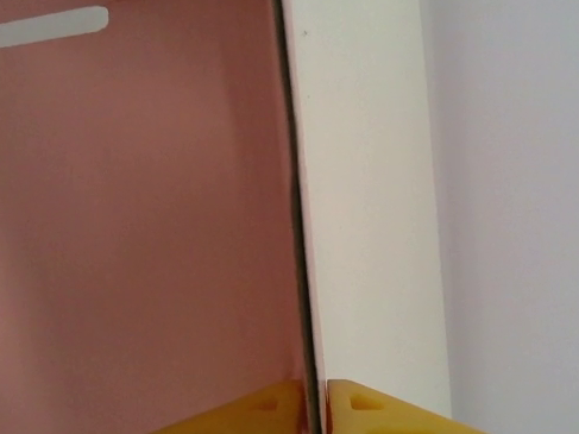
Q1. Euclidean distance, fingertips → the box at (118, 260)? Tell me briefly.
A1. The box is 97 millimeters away.

